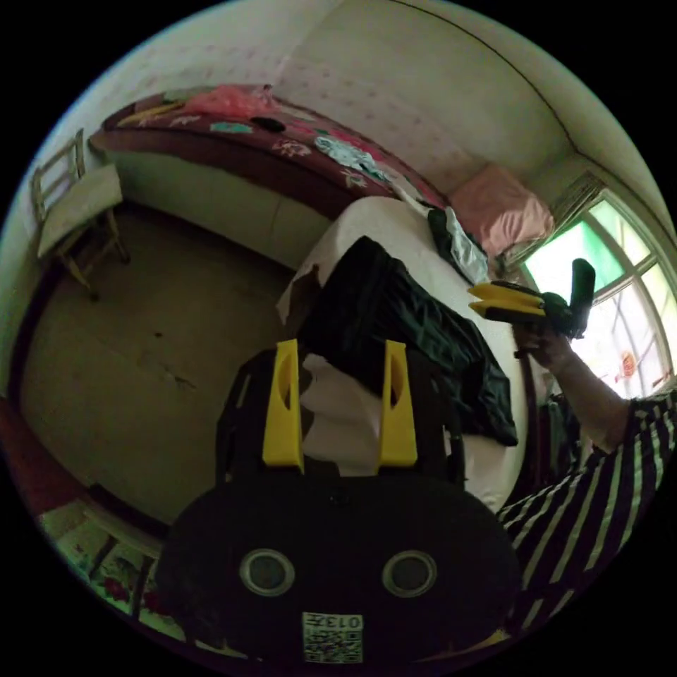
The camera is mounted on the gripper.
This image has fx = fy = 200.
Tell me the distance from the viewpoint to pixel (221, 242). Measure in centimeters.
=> Roughly 113.3 cm from the viewpoint.
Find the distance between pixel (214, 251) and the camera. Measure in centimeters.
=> Looks like 109.4 cm.
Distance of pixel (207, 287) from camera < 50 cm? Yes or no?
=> No
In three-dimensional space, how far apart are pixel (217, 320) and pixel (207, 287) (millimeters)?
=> They're about 239 mm apart.
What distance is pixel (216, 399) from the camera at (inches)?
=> Depth: 34.1 in.
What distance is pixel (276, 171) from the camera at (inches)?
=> Close to 23.4 in.
